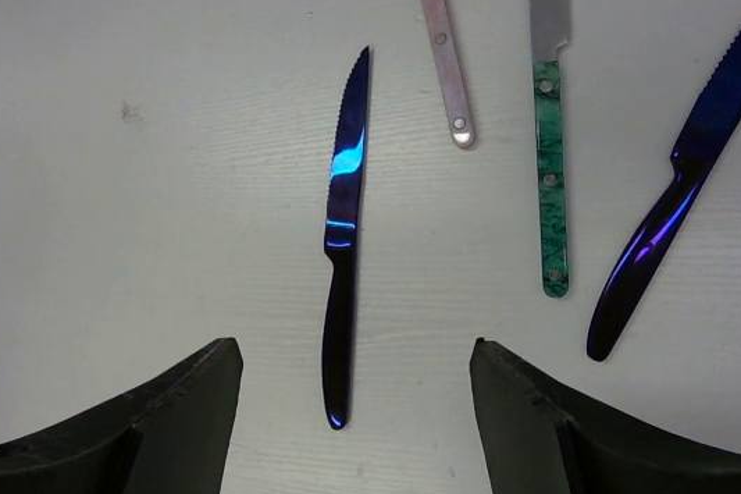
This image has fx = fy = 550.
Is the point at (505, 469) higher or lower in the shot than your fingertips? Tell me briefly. The point at (505, 469) is lower in the shot.
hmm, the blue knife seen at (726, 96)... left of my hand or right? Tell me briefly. Right, as far as I can tell.
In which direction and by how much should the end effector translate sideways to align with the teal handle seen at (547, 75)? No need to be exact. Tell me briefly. Just about 9 cm right.
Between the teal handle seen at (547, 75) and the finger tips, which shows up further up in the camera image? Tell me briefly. In the camera image, the teal handle seen at (547, 75) appears further up.
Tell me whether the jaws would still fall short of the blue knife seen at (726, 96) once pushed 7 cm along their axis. yep
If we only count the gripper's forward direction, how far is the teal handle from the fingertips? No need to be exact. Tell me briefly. Looks like 16 cm.
